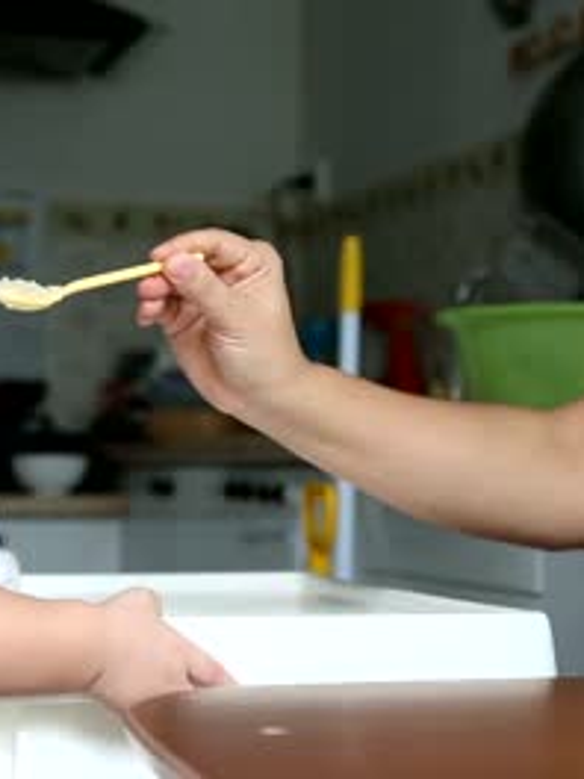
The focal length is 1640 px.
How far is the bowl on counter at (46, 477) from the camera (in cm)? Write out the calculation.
Edges: (12, 466), (88, 466)
Real size ≈ 14.8 cm
Size in the image = 88 − 12 = 76 px
Distance = focal length × real size ÷ size in the image = 1640 × 14.8 ÷ 76 = 319.4 cm
